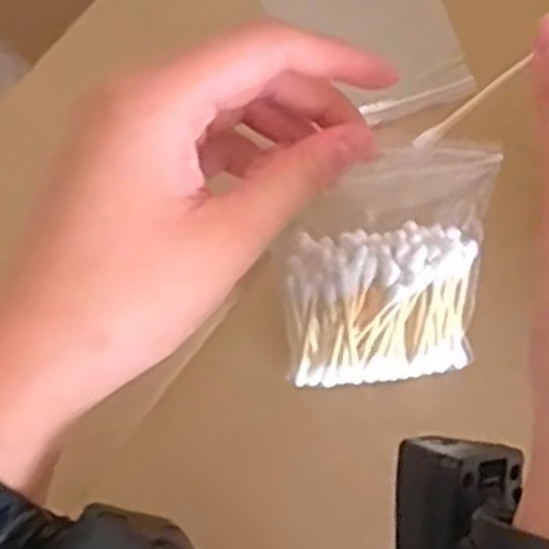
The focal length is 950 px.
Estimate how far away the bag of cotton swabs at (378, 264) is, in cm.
32.6
